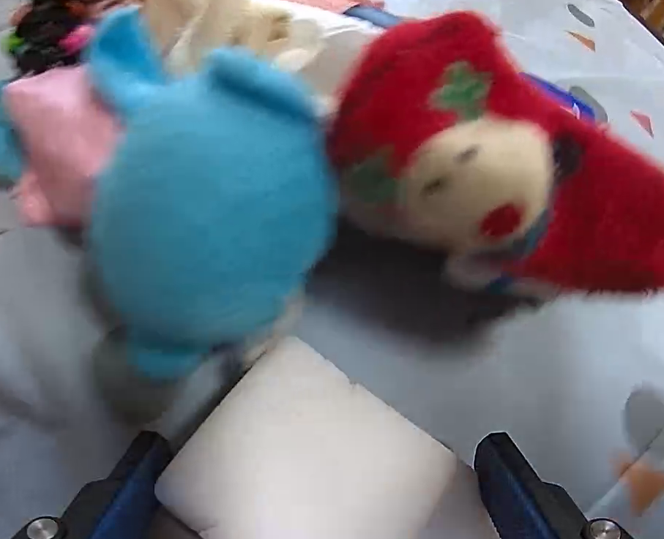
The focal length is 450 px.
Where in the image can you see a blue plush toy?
(202,213)

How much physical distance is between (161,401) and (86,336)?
1.15 inches

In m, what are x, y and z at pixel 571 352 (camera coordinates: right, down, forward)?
(0.081, 0.026, 0.134)

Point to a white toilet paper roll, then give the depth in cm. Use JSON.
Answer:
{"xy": [334, 506], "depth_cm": 8.7}

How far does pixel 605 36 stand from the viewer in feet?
0.922

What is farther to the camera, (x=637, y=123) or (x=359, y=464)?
(x=637, y=123)

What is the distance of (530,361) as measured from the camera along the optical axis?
13.0 centimetres

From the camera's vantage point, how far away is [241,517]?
84 millimetres

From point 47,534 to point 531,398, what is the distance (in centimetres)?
13.0

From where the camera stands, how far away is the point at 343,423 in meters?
0.100

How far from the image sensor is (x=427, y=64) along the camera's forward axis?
90mm

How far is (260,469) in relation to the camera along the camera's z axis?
9.0 centimetres

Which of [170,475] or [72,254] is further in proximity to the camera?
[72,254]

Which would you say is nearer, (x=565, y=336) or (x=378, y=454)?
(x=378, y=454)

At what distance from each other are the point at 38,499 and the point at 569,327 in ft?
0.559

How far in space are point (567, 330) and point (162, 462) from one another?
5.17 inches

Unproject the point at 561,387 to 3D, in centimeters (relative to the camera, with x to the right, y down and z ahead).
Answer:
(7.4, 3.6, 12.7)

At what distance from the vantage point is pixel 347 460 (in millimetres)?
94

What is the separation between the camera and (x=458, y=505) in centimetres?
9.1
